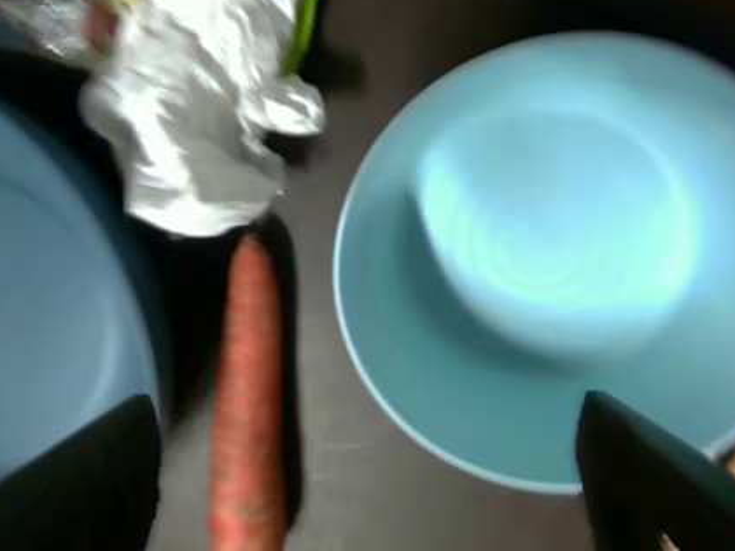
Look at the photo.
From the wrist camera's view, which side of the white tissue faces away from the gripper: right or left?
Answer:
Left
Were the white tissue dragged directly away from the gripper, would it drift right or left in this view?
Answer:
Left
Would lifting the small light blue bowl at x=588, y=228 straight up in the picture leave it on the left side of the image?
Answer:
No
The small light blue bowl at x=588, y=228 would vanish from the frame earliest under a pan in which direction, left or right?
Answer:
Left
